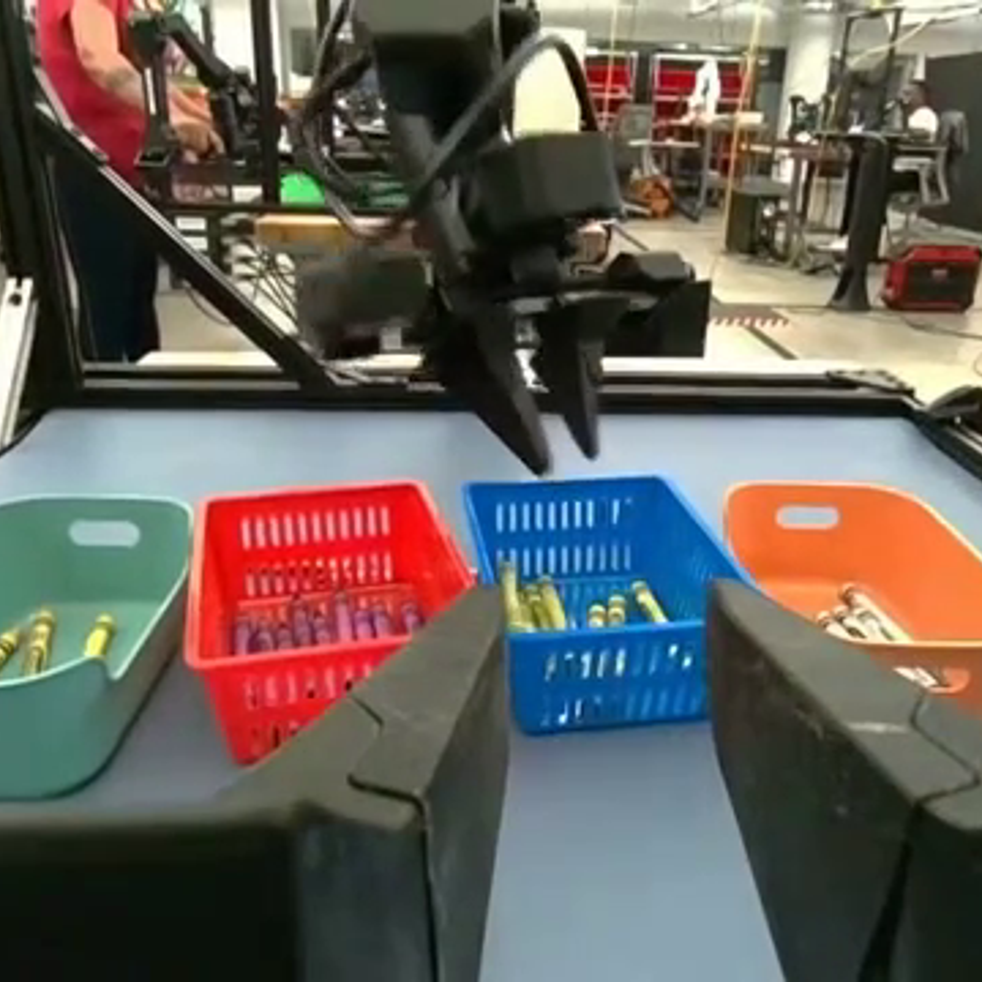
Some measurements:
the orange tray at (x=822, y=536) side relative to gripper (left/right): Right.
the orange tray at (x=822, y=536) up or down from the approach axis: Down.
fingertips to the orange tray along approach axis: 34.1 centimetres.
